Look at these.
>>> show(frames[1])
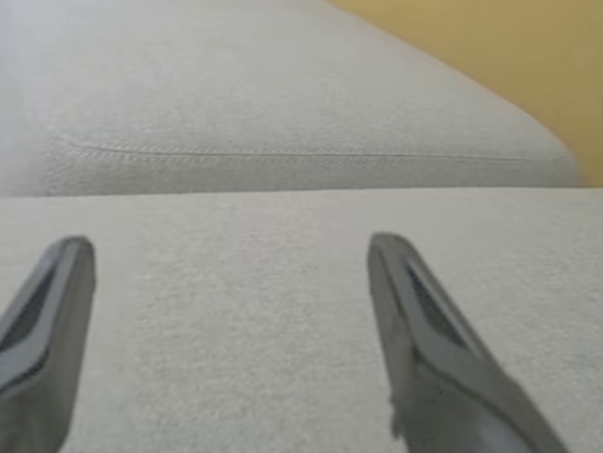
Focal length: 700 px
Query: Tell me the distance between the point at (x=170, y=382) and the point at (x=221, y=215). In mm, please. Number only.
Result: 143
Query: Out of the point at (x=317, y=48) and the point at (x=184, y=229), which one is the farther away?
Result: point at (x=317, y=48)
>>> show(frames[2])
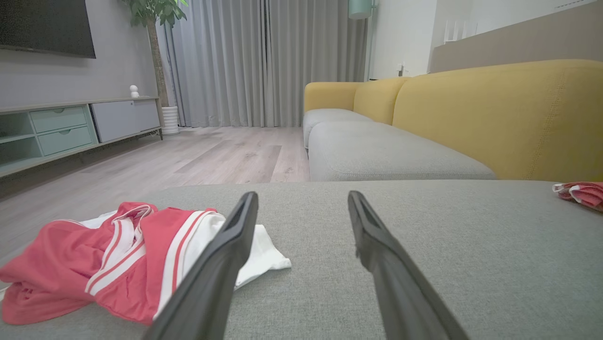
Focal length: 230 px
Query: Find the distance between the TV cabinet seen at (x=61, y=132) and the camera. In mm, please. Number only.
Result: 1524
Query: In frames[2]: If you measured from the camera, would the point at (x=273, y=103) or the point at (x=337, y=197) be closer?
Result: point at (x=337, y=197)
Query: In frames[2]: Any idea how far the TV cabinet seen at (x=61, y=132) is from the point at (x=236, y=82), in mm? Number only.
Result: 2409
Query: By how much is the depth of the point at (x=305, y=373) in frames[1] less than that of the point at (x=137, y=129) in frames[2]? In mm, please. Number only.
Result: 2036
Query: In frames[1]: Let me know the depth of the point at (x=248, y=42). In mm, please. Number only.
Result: 730
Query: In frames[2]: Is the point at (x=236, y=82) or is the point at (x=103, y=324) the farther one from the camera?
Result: point at (x=236, y=82)
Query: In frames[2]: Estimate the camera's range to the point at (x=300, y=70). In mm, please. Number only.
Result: 3486
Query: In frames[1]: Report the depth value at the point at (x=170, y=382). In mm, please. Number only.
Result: 227
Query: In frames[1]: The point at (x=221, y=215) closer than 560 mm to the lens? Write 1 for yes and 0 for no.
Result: 1
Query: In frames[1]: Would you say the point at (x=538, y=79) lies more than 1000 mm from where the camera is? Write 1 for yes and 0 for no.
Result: 0
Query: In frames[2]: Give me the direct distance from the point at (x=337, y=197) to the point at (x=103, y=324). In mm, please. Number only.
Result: 343
